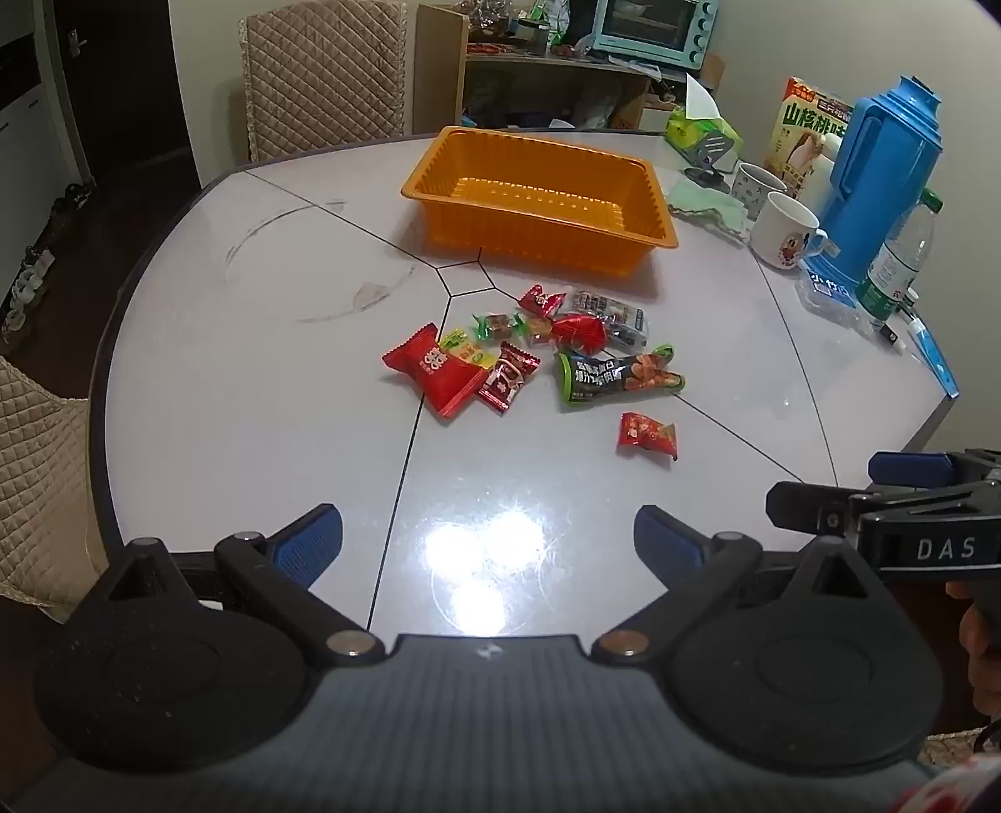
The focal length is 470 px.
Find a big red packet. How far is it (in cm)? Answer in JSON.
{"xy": [438, 369], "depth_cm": 34.1}
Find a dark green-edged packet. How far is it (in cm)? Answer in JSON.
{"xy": [616, 375], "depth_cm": 35.9}
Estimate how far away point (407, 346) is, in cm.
34.8
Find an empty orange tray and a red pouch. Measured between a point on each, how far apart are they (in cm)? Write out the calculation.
Empty orange tray: at (632, 237), depth: about 40.9 cm
Red pouch: at (579, 331), depth: about 35.9 cm
Difference in the image plane: about 11.9 cm
Depth difference = 40.9 - 35.9 = 5.0 cm
Straight-line distance = sqrt(difference in the image plane^2 + depth difference^2) = sqrt(11.9^2 + 5.0^2) = 12.9 cm
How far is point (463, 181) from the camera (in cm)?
56.7
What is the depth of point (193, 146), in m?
1.10
